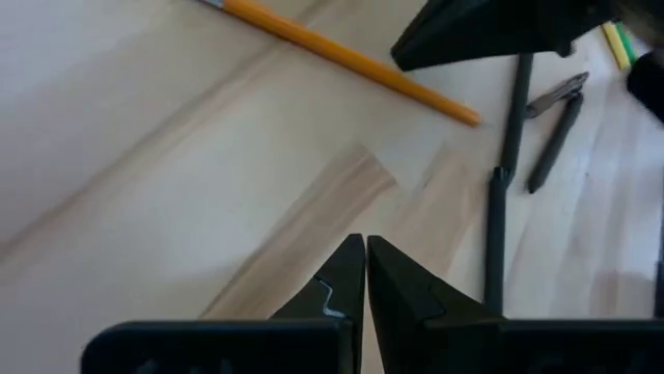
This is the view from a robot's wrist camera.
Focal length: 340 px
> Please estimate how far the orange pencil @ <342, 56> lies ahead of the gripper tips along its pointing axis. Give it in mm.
82
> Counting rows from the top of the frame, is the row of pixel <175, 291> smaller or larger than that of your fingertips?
larger
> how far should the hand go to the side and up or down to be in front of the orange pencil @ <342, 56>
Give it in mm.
left: 6 and up: 61
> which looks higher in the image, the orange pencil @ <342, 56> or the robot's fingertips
the orange pencil @ <342, 56>
